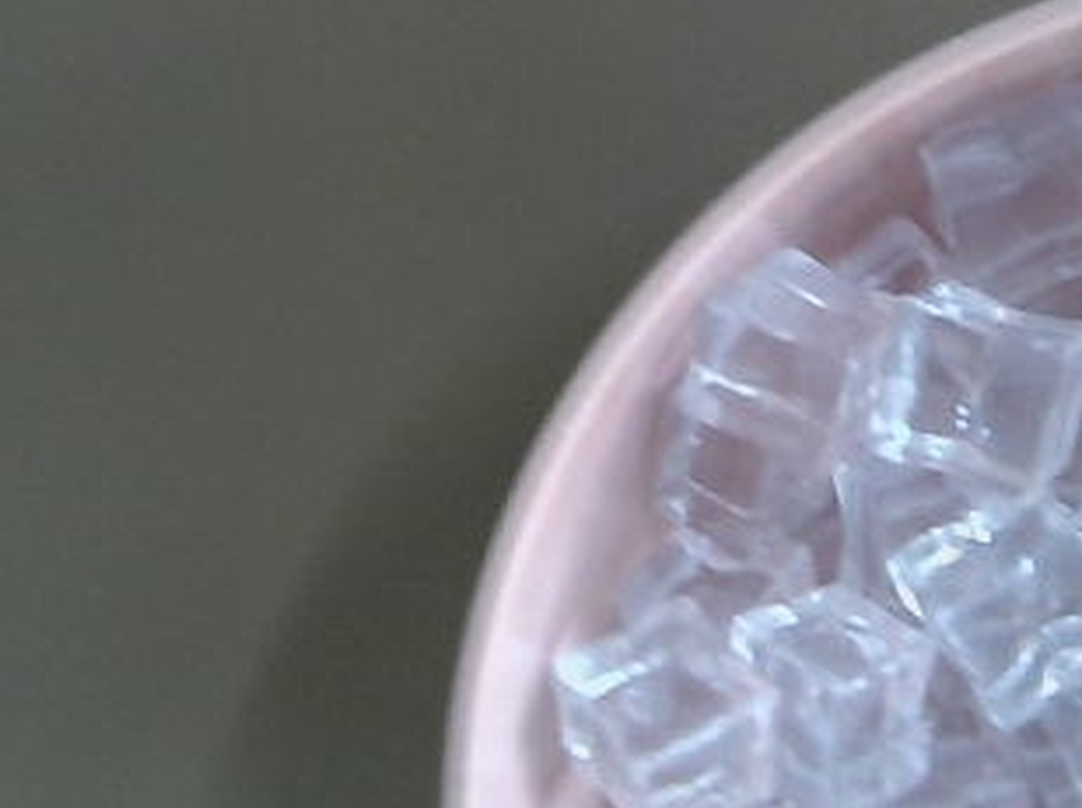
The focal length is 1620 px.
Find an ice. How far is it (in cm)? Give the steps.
Position in the image: (667, 722)
Opposite edges: (584, 768), (762, 678)
Size in pixels = √((762 − 584)² + (768 − 678)²) = 199 px
Physical size ≈ 2.5 cm
Depth = focal length × physical size / size in pixels = 1620 × 2.5 / 199 = 20.4 cm
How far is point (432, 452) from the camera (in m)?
0.267
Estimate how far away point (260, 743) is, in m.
0.273
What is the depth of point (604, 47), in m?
0.260
